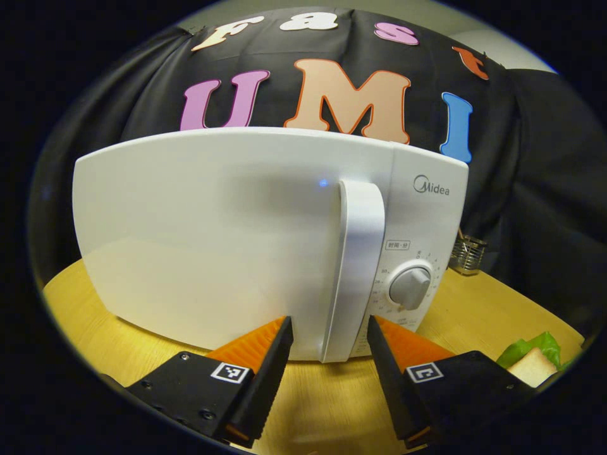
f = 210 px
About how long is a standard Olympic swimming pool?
A standard Olympic swimming pool is 50 metres long.
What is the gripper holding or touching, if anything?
Nothing clearly held; its fingers are open
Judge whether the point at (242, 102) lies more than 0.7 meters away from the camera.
no
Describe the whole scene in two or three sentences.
A white Midea microwave stands on a light wooden table, with the open black and orange fingers of a gripper in front of it. Behind it hangs a dark cloth decorated with large colourful letters. A small wire item sits beside the microwave, and something green and pale that looks like food lies near the right edge of the table.
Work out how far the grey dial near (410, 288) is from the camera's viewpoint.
0.130 meters
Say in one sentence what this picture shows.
A robot gripper faces a white kitchen appliance with a door and a dial, set on a wooden table in front of a black cloth.
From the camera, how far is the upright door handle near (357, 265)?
0.104 meters
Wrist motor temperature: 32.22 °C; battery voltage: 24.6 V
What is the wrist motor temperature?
32.22 °C
